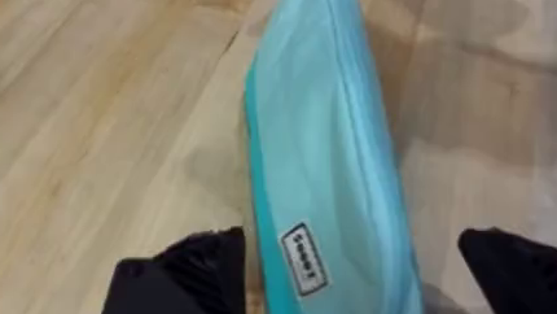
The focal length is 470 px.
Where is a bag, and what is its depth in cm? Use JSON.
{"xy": [333, 231], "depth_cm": 20.5}
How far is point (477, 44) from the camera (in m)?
0.368
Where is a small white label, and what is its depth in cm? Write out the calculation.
Position in the image: (298, 243)
Opposite edges: (292, 228), (315, 290)
Size in pixels = √((315 - 292)² + (290 - 228)²) = 66 px
Real size ≈ 3.1 cm
Depth = focal length · real size / size in pixels = 470 · 3.1 / 66 = 22.1 cm
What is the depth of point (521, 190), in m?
0.296
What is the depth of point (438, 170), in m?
0.304
